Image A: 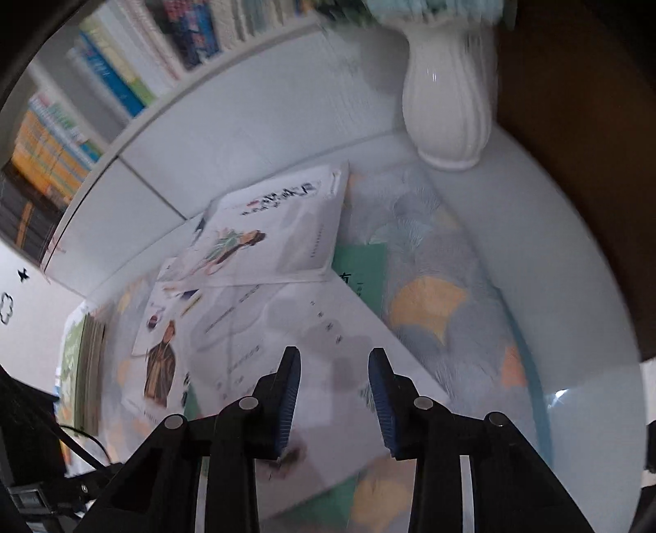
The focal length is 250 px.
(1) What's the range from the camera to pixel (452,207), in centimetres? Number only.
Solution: 19.8
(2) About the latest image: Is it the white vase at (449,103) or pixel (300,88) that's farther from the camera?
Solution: pixel (300,88)
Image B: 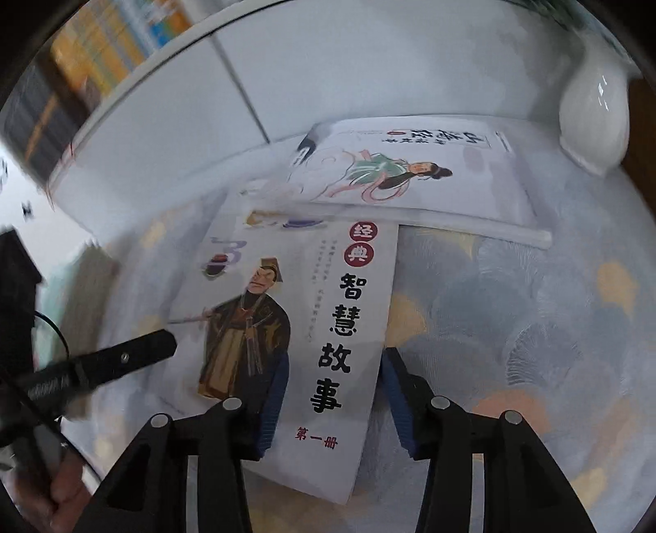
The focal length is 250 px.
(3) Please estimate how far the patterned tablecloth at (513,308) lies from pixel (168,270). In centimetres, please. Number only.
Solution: 26.2
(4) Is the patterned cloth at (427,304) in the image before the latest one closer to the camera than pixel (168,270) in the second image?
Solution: Yes.
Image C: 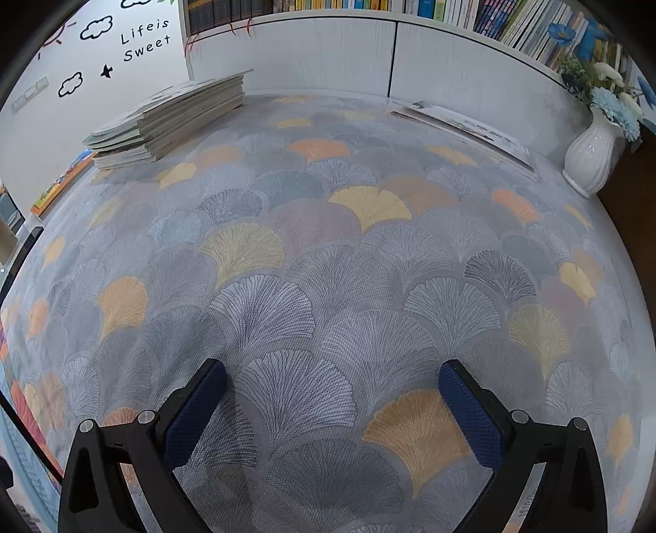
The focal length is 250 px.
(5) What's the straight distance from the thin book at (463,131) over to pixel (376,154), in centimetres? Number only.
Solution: 17.7
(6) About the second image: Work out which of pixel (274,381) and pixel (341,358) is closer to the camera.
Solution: pixel (274,381)
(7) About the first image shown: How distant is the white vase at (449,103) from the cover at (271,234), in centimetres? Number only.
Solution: 21.5
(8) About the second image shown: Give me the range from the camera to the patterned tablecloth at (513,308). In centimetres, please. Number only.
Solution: 10.8
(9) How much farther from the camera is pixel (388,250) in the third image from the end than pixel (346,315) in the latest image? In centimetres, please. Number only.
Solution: 9.6
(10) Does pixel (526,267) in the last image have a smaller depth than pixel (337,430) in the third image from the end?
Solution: Yes.
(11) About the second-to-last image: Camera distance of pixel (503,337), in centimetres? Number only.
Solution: 10.4
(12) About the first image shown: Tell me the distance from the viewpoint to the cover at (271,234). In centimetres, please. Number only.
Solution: 25.5
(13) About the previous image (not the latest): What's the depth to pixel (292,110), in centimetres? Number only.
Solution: 23.3
